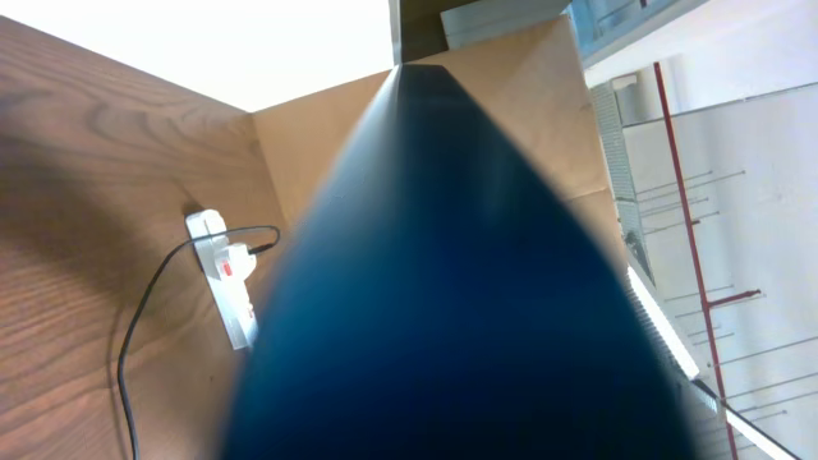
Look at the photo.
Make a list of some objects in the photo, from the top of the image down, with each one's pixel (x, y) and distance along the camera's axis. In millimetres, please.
- white power plug: [234, 261]; 564 mm
- white power strip: [231, 297]; 588 mm

